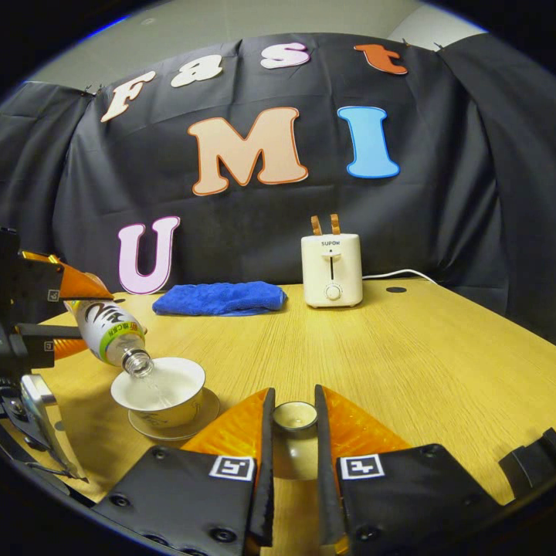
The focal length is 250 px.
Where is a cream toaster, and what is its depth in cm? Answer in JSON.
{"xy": [331, 270], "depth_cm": 52.1}
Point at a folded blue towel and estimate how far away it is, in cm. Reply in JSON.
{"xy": [220, 296], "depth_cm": 58.9}
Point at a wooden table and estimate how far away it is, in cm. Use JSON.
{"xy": [433, 362], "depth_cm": 27.3}
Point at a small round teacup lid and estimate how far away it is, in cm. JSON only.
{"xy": [294, 418], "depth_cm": 12.6}
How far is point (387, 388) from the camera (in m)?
0.238
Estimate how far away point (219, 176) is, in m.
0.705
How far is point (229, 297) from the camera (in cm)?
58.5
